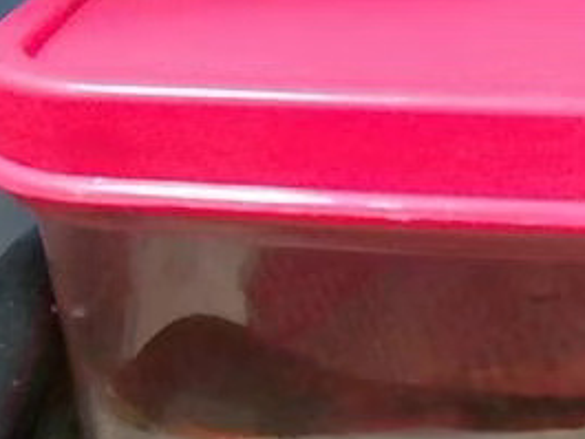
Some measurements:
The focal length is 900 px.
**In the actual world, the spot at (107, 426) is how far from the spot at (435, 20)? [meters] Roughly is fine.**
The distance from the spot at (107, 426) to the spot at (435, 20) is 0.04 m.

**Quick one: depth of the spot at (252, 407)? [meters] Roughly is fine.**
Seen from the camera, the spot at (252, 407) lies at a depth of 0.07 m.

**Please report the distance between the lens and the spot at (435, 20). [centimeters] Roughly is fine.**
From the viewpoint of this photo, the spot at (435, 20) is 7 cm away.

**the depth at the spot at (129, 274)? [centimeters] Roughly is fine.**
From the lens, the spot at (129, 274) is about 6 cm away.

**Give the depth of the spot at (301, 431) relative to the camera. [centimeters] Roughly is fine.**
The spot at (301, 431) lies at roughly 7 cm from the camera.

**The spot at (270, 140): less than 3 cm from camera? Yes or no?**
no

